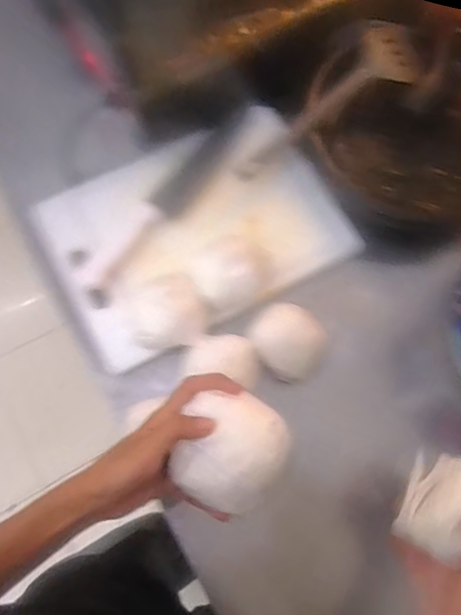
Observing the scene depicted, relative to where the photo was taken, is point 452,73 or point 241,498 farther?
point 452,73

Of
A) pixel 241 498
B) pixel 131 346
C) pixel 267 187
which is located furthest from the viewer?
pixel 267 187

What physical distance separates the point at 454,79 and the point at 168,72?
13.78 inches

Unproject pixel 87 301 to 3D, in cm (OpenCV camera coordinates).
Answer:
(-16.6, -0.6, 54.4)

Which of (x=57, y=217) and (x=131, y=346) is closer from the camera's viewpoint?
(x=131, y=346)

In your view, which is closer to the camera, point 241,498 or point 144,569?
point 241,498

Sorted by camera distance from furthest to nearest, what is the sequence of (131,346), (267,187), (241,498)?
1. (267,187)
2. (131,346)
3. (241,498)

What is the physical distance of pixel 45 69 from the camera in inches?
43.00

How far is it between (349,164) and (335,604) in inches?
20.50

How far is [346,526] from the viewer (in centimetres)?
56.1

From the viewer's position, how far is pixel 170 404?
37.9 centimetres

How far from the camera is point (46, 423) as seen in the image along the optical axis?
4.477 feet

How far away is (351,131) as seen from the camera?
608mm

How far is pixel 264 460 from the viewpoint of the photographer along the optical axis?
0.347 meters

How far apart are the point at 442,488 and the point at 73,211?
507 millimetres

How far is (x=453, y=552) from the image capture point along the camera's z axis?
1.228 ft

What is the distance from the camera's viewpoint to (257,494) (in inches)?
13.93

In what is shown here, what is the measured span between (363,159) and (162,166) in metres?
0.257

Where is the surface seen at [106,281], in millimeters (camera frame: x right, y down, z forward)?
(-147, -30, 553)

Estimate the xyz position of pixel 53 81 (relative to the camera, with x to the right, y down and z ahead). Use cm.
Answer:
(-42.4, -54.3, 112.2)

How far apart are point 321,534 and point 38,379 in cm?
108.5

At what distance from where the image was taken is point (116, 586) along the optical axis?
0.431 metres

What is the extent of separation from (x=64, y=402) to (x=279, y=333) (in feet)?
3.422
